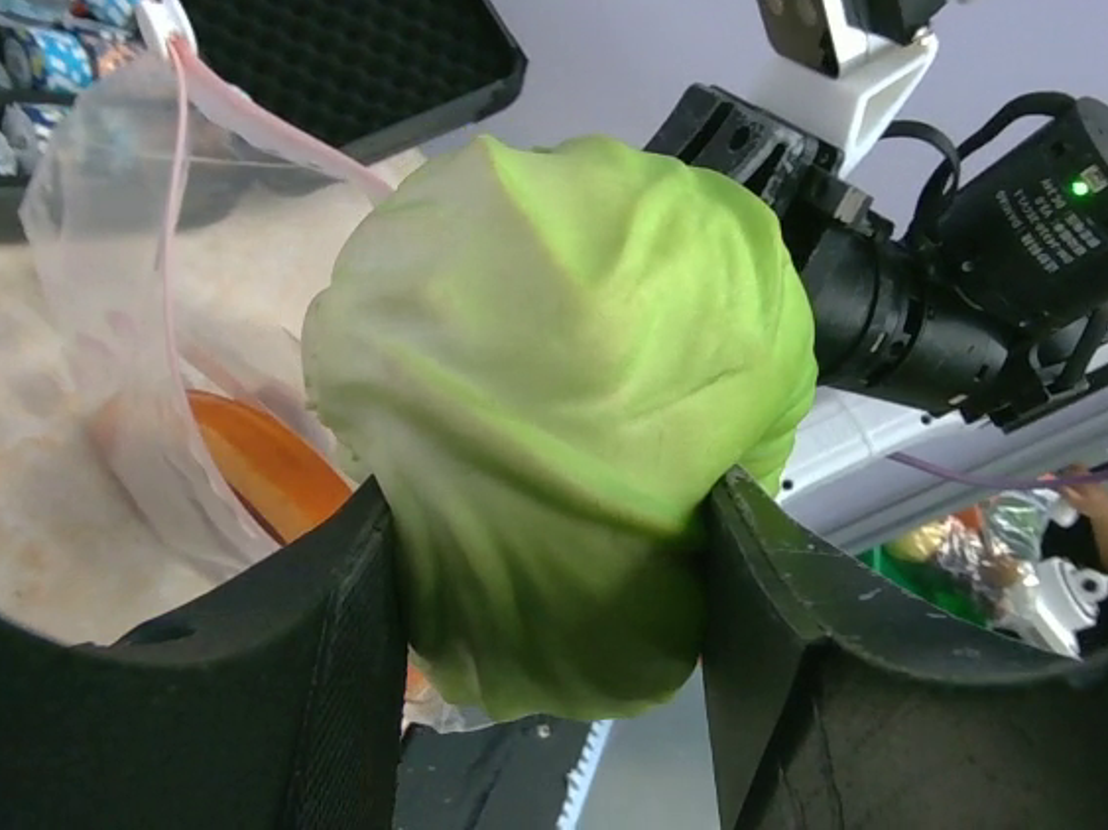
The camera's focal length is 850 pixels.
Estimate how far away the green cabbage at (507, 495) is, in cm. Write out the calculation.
Physical span ≈ 8.1 cm
Edges: (437, 686), (637, 149)
Apparent span = sqrt((637 - 437)^2 + (686 - 149)^2) = 573 px
Distance from the camera = focal length * physical span / apparent span = 850 * 8.1 / 573 = 12.0 cm
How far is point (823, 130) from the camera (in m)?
0.250
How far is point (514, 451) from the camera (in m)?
0.109
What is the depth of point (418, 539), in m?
0.113
